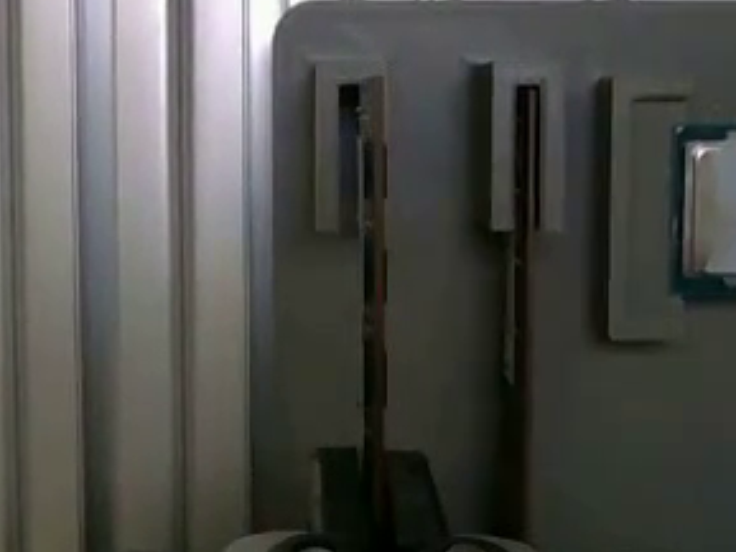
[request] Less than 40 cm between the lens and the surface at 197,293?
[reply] Yes.
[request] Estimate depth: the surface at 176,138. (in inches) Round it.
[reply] Approx. 9 in.
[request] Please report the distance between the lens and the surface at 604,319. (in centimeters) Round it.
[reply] Approx. 23 cm.
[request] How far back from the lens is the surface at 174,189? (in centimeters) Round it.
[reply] Approx. 23 cm.
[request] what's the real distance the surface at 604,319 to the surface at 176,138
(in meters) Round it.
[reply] Approx. 0.11 m.
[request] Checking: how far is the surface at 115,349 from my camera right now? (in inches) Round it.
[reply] Approx. 9 in.
